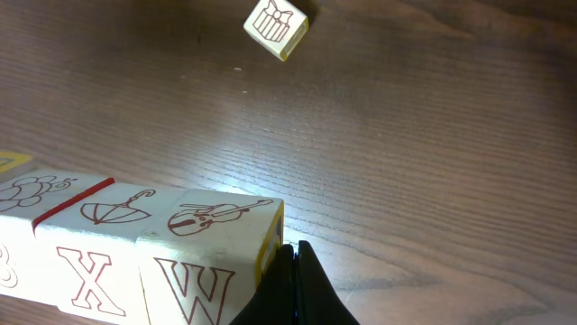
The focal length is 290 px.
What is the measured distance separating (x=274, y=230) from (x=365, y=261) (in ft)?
0.554

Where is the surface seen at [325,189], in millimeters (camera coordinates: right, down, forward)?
(31, 22, 229)

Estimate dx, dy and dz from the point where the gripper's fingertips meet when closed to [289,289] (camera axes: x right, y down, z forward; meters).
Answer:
(0.001, -0.006, -0.029)

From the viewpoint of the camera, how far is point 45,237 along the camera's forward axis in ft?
0.280

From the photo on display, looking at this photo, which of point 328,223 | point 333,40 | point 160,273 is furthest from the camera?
point 328,223

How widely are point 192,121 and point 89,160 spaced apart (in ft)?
0.325

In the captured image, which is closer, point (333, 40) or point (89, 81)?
point (333, 40)

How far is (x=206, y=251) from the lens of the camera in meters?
0.076

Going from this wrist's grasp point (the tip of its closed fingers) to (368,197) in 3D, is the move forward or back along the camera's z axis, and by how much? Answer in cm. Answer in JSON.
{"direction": "forward", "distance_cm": 13.1}

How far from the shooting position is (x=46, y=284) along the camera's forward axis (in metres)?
0.092

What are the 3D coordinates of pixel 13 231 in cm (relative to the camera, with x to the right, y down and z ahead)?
(-8.2, 2.1, 8.8)

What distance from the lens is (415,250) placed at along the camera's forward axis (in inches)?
8.97

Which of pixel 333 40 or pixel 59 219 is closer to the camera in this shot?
pixel 59 219

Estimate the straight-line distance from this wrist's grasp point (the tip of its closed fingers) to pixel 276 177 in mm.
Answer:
139

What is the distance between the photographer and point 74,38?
9.16 inches

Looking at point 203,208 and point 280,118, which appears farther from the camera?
point 280,118

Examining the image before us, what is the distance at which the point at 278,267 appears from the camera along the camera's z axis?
2.98 inches

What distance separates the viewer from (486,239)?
0.221 meters

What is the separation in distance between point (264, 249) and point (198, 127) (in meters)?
0.173

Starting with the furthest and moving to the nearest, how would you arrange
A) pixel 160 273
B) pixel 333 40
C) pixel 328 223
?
pixel 328 223 → pixel 333 40 → pixel 160 273

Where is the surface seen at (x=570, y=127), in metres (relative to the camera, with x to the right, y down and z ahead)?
(0.199, -0.023, 0.203)

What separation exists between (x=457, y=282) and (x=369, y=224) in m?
0.083

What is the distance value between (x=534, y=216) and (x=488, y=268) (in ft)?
0.168

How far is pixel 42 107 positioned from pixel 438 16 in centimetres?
31.9

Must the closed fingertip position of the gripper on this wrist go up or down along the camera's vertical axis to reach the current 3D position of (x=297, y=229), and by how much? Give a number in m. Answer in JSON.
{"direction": "down", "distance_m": 0.020}

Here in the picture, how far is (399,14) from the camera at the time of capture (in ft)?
0.670

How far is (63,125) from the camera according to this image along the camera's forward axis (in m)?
0.245
